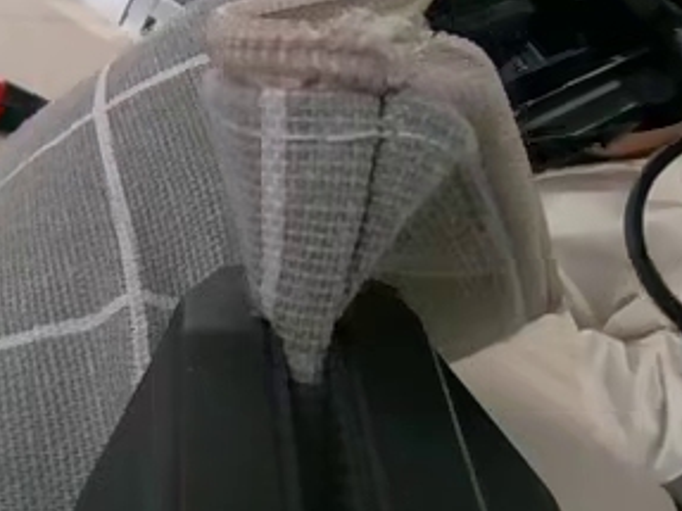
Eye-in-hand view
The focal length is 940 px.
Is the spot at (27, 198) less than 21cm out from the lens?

Yes.

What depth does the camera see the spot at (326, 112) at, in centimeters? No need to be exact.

The spot at (326, 112) sits about 7cm away.

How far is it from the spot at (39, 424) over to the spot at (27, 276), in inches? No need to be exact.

1in or so.

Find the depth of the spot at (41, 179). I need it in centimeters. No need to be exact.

14cm from the camera.

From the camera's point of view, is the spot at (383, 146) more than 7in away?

No.

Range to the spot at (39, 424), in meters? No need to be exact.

Close to 0.10m.

